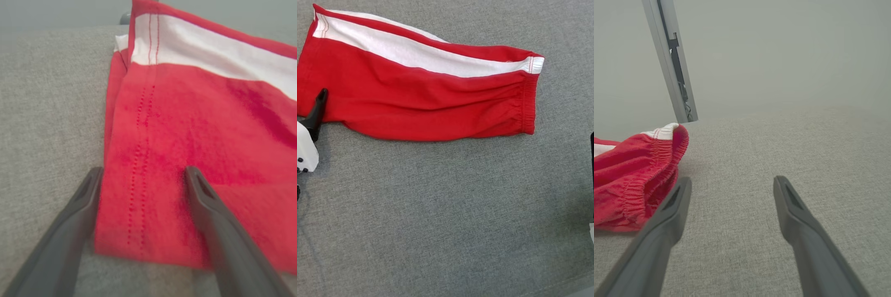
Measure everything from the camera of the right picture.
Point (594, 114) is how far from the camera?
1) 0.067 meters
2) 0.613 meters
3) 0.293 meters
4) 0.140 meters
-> 2)
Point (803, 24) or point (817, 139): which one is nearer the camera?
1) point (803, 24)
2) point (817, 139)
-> 2)
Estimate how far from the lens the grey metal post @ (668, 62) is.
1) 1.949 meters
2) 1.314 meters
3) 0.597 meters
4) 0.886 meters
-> 3)
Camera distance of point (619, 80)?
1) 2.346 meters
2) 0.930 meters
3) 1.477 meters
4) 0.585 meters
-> 4)
